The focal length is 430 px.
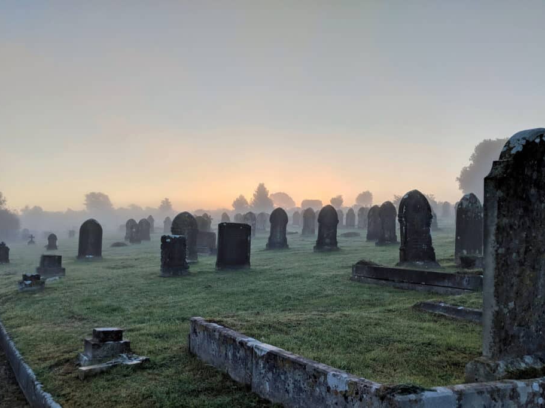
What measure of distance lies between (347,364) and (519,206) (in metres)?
2.77

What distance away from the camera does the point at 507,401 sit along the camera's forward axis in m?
3.86

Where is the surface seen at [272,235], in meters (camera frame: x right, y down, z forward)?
(0.00, 2.12, 28.36)

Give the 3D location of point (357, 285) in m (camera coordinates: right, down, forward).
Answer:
(2.50, 2.40, 12.55)

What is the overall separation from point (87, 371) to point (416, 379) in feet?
15.7

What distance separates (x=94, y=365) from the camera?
22.0ft

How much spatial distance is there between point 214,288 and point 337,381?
10132 mm

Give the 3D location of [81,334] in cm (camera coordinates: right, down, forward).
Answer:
(-404, 277, 900)

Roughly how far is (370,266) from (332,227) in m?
11.8

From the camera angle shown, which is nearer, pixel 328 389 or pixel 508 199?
pixel 328 389

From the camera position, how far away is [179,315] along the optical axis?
9819 mm

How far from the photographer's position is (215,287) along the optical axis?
1401cm

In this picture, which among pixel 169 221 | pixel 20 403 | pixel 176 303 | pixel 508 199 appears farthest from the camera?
pixel 169 221

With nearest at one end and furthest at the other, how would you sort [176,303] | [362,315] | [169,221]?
[362,315] → [176,303] → [169,221]

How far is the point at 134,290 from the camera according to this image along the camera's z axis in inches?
565

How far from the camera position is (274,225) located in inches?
1112

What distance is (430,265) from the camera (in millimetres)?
15979

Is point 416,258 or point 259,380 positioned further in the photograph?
point 416,258

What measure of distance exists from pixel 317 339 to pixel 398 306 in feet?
11.5

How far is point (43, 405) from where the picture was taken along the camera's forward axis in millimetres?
5995

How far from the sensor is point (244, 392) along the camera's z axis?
520 centimetres

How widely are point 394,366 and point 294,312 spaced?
3976 millimetres

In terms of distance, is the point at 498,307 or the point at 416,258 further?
the point at 416,258
